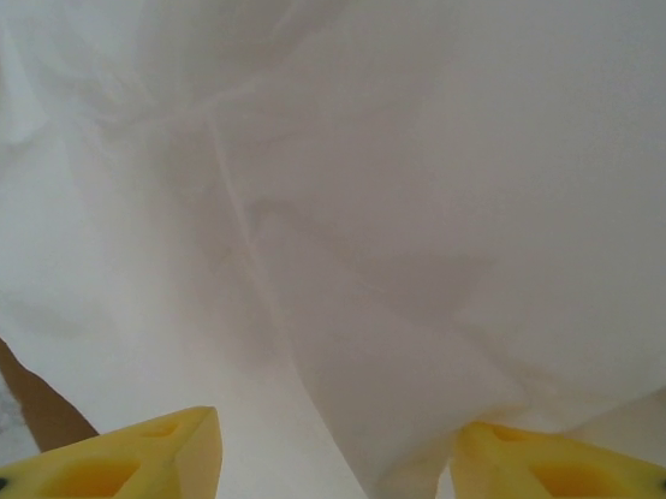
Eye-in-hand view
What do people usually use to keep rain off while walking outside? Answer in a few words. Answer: An umbrella or raincoat
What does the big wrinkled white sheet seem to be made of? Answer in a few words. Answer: Thin paper or tissue
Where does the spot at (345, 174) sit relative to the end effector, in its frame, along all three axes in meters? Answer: 0.002 to the right; 0.043 up; 0.030 forward
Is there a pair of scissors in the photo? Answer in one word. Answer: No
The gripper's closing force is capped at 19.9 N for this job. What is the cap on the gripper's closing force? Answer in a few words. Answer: 19.9 N
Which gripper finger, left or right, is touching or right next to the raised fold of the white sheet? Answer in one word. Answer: Right
